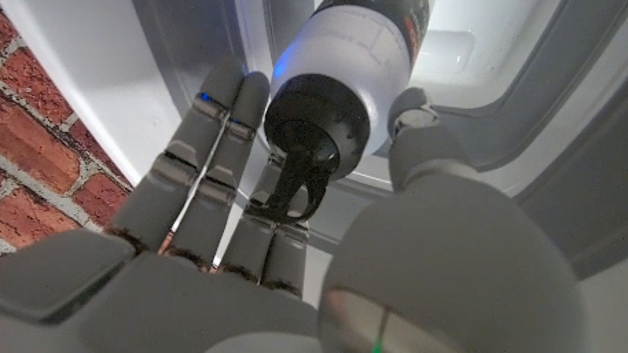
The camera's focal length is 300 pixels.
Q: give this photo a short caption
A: robot hand reaching for a bottle
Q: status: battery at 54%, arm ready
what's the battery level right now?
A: 54%
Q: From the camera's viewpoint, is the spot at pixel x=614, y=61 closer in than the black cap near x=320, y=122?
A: Nope
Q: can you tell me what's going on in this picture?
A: a grey robotic hand is open around a pale bottle with a black cap, over a white and grey container next to a red brick surface.
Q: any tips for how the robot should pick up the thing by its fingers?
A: grip it gently around the body
